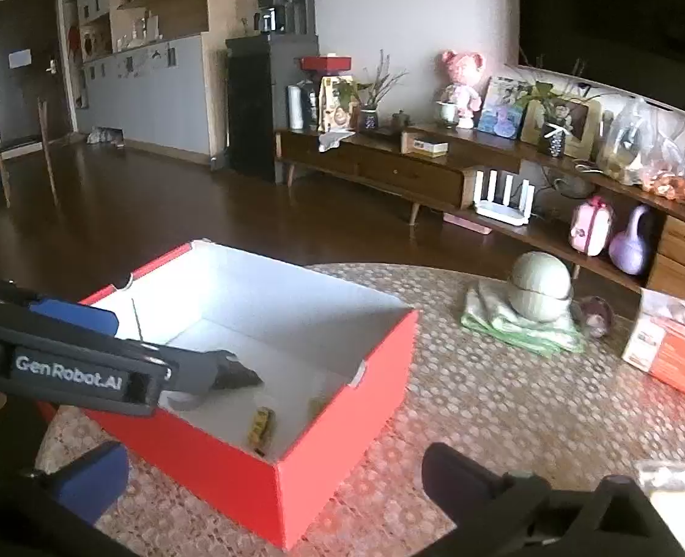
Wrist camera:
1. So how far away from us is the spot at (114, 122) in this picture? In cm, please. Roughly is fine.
roughly 397 cm
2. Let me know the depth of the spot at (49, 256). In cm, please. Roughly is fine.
roughly 195 cm
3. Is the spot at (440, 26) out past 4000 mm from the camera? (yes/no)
no
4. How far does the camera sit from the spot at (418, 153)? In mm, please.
roughly 2013 mm
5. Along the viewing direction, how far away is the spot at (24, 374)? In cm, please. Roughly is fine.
roughly 10 cm
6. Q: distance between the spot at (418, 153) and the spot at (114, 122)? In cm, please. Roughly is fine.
roughly 339 cm
